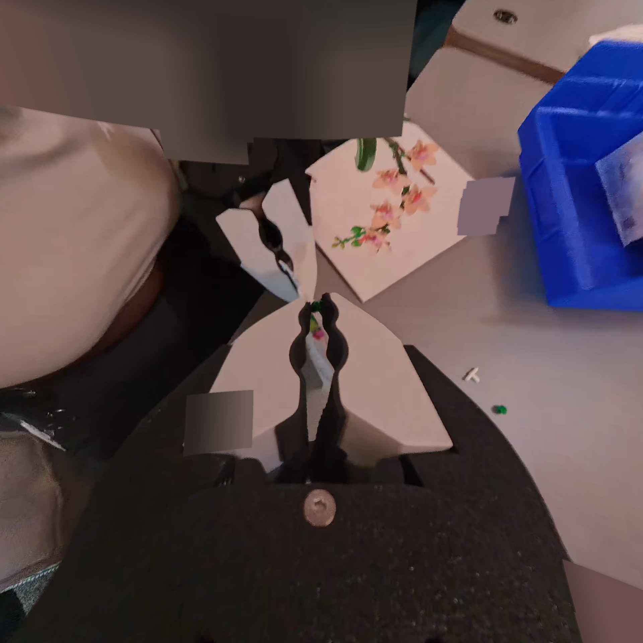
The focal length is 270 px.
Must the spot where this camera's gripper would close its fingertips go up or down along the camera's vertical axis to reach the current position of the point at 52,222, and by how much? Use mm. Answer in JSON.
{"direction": "up", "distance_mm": 52}

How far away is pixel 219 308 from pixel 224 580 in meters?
0.328

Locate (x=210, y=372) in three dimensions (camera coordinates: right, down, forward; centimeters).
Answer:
(-3.4, 1.6, 8.3)

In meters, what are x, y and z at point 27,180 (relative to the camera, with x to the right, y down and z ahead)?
(-0.173, -0.083, 0.159)

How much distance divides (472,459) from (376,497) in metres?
0.026

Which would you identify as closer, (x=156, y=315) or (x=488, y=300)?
(x=488, y=300)

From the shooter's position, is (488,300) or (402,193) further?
(402,193)

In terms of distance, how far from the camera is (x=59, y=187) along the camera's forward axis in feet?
0.560

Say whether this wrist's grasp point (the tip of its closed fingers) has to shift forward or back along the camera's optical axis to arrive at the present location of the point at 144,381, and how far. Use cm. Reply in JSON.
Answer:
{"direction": "forward", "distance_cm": 16.1}

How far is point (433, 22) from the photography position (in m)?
0.572

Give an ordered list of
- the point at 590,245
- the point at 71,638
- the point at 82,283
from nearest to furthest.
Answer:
the point at 71,638 → the point at 82,283 → the point at 590,245

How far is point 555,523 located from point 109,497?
0.296 m

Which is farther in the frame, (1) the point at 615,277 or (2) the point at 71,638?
(1) the point at 615,277

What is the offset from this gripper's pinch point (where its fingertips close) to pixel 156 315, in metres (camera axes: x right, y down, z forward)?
(-0.181, 0.004, 0.156)

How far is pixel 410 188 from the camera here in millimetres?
302

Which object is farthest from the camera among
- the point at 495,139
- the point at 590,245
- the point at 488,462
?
the point at 495,139

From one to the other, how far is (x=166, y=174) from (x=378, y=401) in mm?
268

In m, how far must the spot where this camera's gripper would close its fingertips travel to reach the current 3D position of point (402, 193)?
0.224

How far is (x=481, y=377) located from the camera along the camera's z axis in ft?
0.789

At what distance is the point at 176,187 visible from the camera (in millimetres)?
253

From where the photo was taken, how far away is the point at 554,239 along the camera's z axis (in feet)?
0.791

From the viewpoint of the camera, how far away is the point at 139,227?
8.66 inches

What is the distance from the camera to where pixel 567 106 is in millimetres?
265

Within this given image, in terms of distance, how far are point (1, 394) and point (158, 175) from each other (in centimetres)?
25.1

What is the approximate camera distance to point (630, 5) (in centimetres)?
42.1

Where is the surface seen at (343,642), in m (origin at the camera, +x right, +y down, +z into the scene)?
(0.003, 0.043, 0.036)

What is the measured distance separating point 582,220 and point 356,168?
254 millimetres
